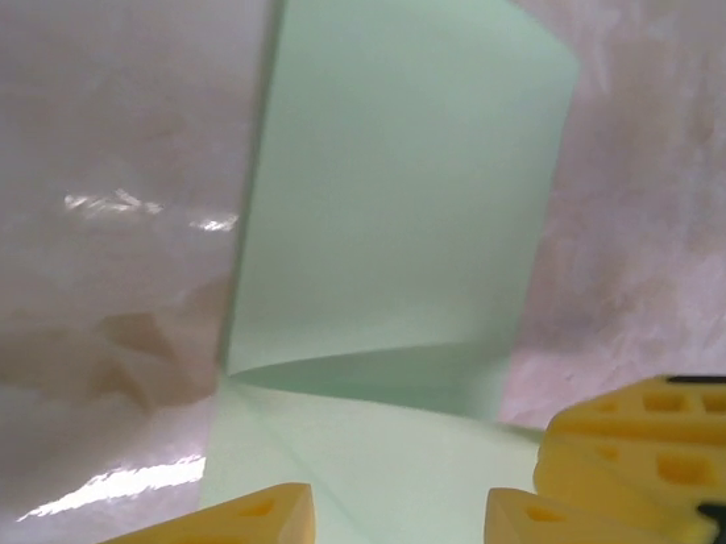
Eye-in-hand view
From the wrist cam's viewpoint, getting the tool on the creased green paper sheet near x=415, y=112 means going up.
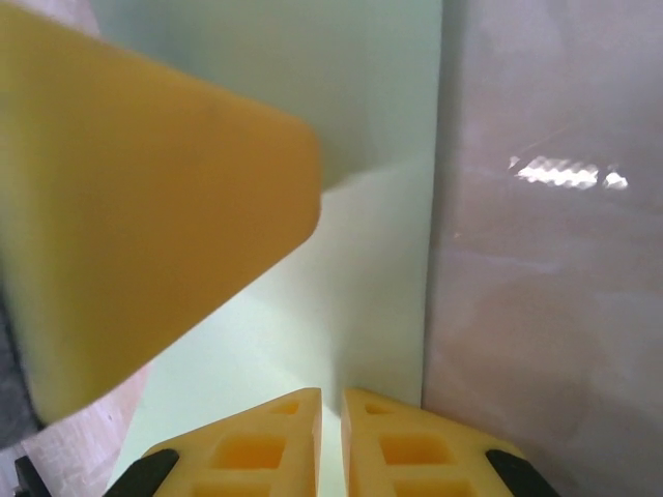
From the wrist cam's viewpoint, getting the tool on the creased green paper sheet near x=333, y=320 means going up.
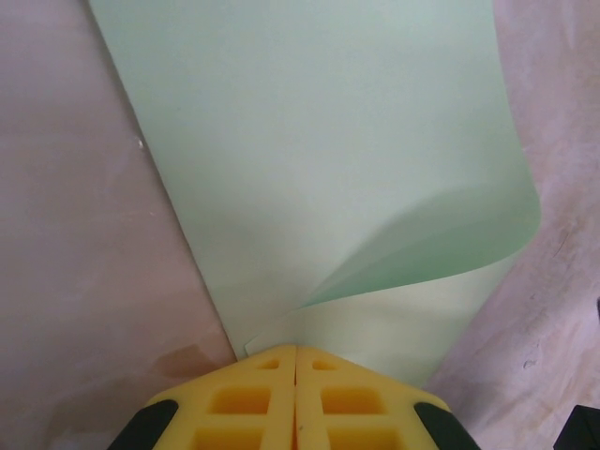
From the wrist cam's viewpoint, getting the tool on the creased green paper sheet near x=332, y=140 means going up.
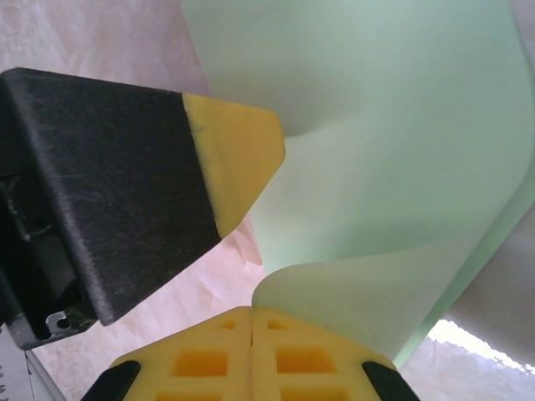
From the wrist cam's viewpoint, getting the tool on the green paper near x=394, y=78 means going up.
